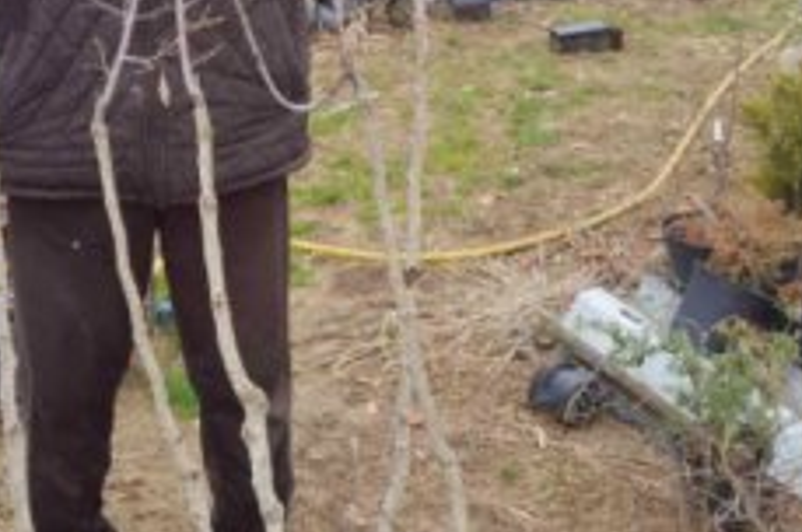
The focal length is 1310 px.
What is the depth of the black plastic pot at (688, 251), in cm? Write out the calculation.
Edge pixels: (669, 216), (683, 289)
Physical span ≈ 22.1 cm
Apparent span = √((683 − 669)² + (289 − 216)²) = 74 px
Depth = focal length × physical span ÷ apparent span = 1310 × 22.1 ÷ 74 = 391.2 cm
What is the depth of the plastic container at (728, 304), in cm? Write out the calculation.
Edge pixels: (673, 323), (786, 323)
Physical span ≈ 30.8 cm
Apparent span = 786 − 673 = 113 px
Depth = focal length × physical span ÷ apparent span = 1310 × 30.8 ÷ 113 = 357.1 cm
